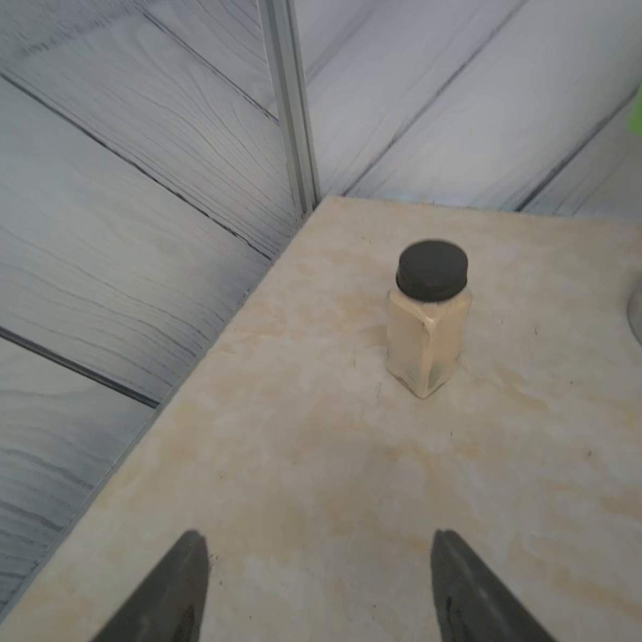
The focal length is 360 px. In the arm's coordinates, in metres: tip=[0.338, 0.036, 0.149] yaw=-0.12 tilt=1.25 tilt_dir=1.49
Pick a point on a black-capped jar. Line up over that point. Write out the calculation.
Black-capped jar: at (428, 327)
Spot straight below the gripper: (340, 630)
Error right in the image ≈ 0.065 m
Error up in the image ≈ 0.123 m
Image right, in the arm's axes = (cos(yaw), sin(yaw)) = (cos(-0.12), sin(-0.12)) = (0.993, -0.120)
Image up, in the arm's axes = (-sin(yaw), cos(yaw)) = (0.120, 0.993)
Move = error right · image right + error up · image up = 0.065 · (0.993, -0.120) + 0.123 · (0.120, 0.993) = (0.079, 0.114) m
Target = tip + move = (0.338, 0.036) + (0.079, 0.114) = (0.417, 0.150) m
Length of the move = √(0.079² + 0.114²) = 0.139 m
Lined up already (within 0.02 m)? 0.139 ≥ 0.02, so no
